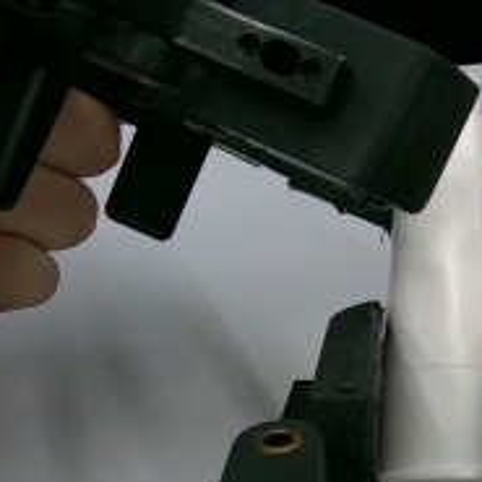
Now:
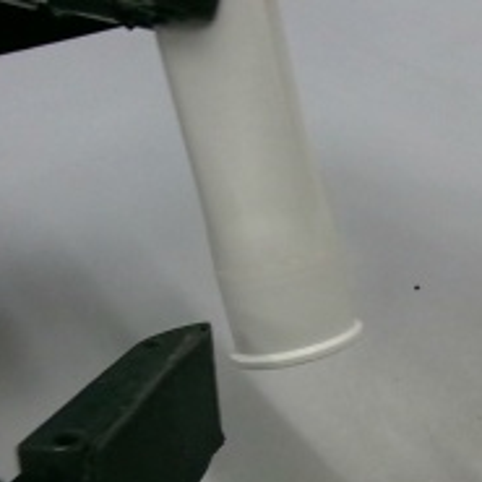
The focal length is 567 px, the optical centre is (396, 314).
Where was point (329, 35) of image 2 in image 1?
hidden
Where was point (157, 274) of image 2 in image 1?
[249, 325]
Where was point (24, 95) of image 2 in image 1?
hidden
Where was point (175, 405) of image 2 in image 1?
on the gripper
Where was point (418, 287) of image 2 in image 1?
out of view
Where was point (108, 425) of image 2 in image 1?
on the gripper
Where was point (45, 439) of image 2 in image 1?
on the gripper
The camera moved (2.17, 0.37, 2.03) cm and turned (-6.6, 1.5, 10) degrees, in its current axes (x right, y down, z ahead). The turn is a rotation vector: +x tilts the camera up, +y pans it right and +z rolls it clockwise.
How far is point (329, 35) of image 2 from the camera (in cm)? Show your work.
Same point in image 1: hidden, so can't triangulate
Depth ≈ 37.6 cm
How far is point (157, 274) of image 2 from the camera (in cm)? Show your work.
Same point in image 1: (249, 325)
Lens distortion: small
Corrected for the turn = (249, 325) rotated by (6.6, -1.5, -10) degrees = (231, 287)
Parallax in x = 231 - 157 = 74 px
Pixels from centre = 231 - 396 = -165 px
Depth = (focal length · move right - pixels from centre · move ahead) / parallax = (567 · 2.17 - (-165) · 2.03) / 74 = (1230.39 - (-334.95)) / 74 = 1565.34 / 74 = 21.2 cm
